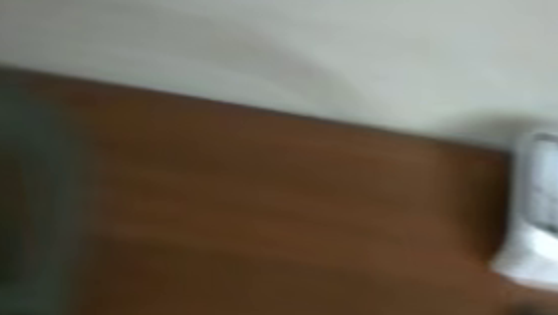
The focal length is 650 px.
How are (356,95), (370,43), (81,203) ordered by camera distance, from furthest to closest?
1. (356,95)
2. (370,43)
3. (81,203)

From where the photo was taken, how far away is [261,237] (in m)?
0.60

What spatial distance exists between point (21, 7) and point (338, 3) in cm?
28.3

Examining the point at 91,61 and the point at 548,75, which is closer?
the point at 548,75

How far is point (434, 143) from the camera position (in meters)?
0.67

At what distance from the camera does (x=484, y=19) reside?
20.11 inches

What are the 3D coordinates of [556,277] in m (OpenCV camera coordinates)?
(0.249, 0.107, 0.594)

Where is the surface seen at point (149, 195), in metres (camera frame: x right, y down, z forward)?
(-0.119, 0.034, 0.603)

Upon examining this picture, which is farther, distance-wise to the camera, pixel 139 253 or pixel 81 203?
pixel 139 253

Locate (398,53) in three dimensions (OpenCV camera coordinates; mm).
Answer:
(104, -92, 565)

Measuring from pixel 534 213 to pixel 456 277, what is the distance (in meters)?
0.09

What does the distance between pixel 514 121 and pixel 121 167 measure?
38.1cm

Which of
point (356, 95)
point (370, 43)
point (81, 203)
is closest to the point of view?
point (81, 203)

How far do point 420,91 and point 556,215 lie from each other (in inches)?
6.36

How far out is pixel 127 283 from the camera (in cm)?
56.3

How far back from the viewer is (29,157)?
12.45 inches

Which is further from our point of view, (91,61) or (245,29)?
(91,61)

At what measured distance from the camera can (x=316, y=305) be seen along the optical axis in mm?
578

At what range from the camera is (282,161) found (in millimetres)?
637

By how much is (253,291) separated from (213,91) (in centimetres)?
20.4

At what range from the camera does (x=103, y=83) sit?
650mm

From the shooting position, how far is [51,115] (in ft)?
1.01

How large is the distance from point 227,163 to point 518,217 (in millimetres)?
274
